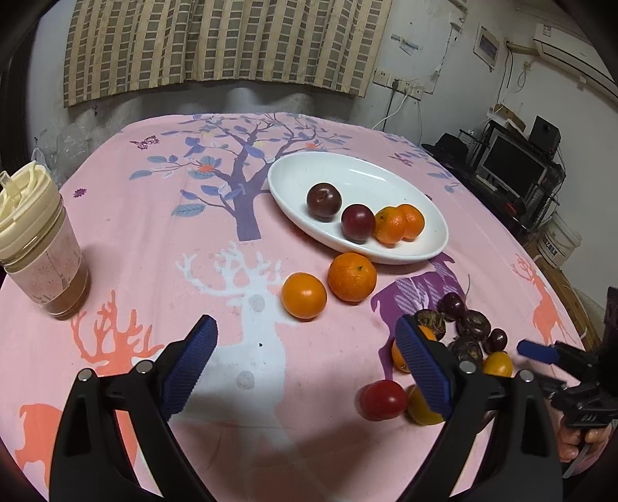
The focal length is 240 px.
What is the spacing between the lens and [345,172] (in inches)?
15.16

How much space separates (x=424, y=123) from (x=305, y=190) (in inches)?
50.77

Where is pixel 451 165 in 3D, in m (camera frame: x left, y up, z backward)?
(-0.771, 0.473, -1.023)

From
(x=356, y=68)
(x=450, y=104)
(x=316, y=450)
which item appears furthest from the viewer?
(x=450, y=104)

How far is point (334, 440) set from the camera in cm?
12.2

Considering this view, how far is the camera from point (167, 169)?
1.014 feet

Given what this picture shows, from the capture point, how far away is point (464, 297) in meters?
0.239

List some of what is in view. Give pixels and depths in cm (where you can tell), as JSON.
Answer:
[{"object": "cup", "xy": [39, 247]}, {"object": "yellow fruit", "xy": [420, 407], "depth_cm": 12.6}]

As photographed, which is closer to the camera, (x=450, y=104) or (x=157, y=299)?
(x=157, y=299)

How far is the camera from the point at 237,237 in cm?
24.0

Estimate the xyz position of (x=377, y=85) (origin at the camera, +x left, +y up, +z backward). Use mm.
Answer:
(-365, 863, -955)

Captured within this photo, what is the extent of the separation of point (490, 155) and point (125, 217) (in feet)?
5.955

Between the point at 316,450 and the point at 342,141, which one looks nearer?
the point at 316,450

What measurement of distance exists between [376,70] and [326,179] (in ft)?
3.345

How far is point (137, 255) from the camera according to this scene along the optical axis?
0.192m

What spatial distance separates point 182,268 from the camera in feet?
0.645

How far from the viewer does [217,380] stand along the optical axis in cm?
13.9

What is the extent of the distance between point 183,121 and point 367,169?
1.510 ft
